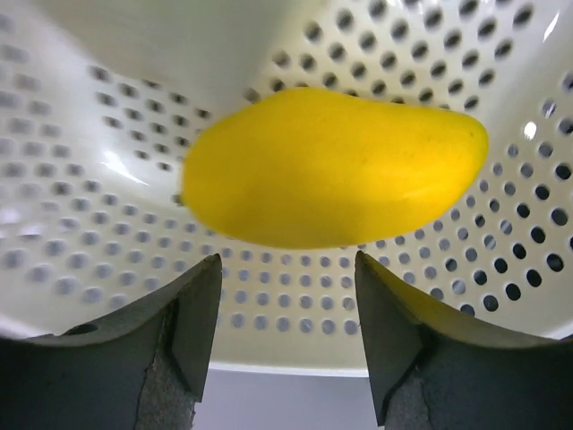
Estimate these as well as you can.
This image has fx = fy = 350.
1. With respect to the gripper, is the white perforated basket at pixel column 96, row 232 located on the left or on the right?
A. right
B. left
B
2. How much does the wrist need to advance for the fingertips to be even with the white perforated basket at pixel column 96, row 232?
2.3 centimeters
